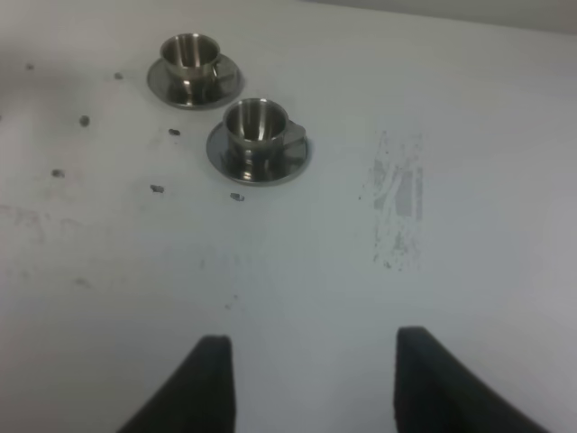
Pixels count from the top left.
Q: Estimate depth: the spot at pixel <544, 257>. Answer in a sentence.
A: Measured from the camera, the spot at pixel <544, 257> is 45.2 cm away.
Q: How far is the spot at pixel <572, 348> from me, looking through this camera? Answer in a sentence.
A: The distance between the lens and the spot at pixel <572, 348> is 39.9 cm.
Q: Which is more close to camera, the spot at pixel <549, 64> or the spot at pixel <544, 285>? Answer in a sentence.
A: Checking the spot at pixel <549, 64> against the spot at pixel <544, 285>, the one with less depth is the spot at pixel <544, 285>.
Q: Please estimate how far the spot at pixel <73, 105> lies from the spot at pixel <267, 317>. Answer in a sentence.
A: The distance of the spot at pixel <73, 105> from the spot at pixel <267, 317> is about 30.6 cm.
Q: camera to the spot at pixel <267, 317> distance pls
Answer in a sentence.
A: The distance between the camera and the spot at pixel <267, 317> comes out to 40.3 cm.
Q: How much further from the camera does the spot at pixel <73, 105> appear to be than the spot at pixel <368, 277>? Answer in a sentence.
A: The front-to-back separation from the spot at pixel <368, 277> back to the spot at pixel <73, 105> is 11.3 cm.
